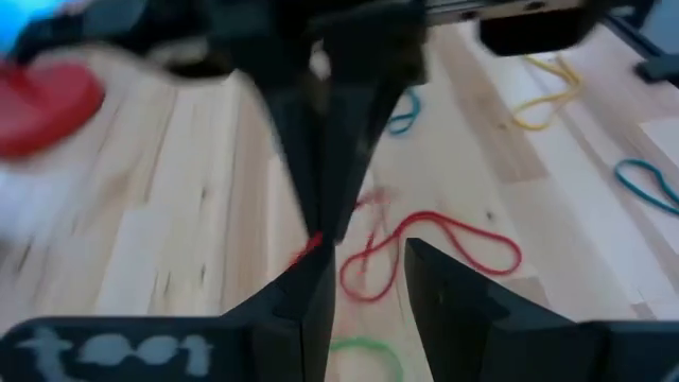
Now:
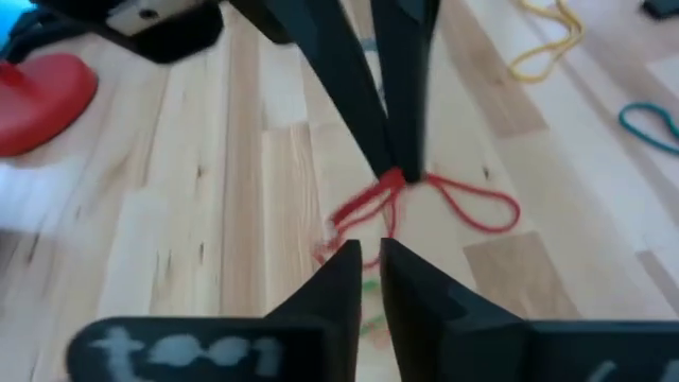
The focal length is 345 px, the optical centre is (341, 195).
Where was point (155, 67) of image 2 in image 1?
[165, 85]
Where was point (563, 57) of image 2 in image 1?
[563, 109]
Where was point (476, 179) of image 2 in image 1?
[480, 221]
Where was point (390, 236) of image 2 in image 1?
[394, 270]
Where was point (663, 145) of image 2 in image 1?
[657, 202]
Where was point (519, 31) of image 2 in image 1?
[522, 80]
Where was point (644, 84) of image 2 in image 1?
[637, 141]
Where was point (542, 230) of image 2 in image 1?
[543, 276]
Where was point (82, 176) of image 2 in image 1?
[81, 187]
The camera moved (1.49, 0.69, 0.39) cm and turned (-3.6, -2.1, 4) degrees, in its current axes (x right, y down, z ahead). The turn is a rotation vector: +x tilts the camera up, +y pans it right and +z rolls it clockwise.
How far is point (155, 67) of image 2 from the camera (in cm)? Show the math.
In image 1: (165, 85)
Lens distortion: small
Corrected for the turn = (165, 85) rotated by (3.6, 2.1, -4) degrees = (169, 75)
Shift in x = 169 - 155 = 14 px
Pixels from centre = 169 - 341 = -172 px
Depth = (focal length * move right - pixels from centre * move ahead) / shift = (345 * 1.49 - (-172) * 0.39) / 14 = (514.05 - (-67.08)) / 14 = 581.13 / 14 = 41.5 cm
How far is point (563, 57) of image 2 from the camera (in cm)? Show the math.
In image 1: (563, 109)
Lens distortion: small
Corrected for the turn = (563, 109) rotated by (3.6, 2.1, -4) degrees = (578, 67)
Shift in x = 578 - 563 = 15 px
Pixels from centre = 578 - 341 = 237 px
Depth = (focal length * move right - pixels from centre * move ahead) / shift = (345 * 1.49 - 237 * 0.39) / 15 = (514.05 - 92.43) / 15 = 421.62 / 15 = 28.1 cm
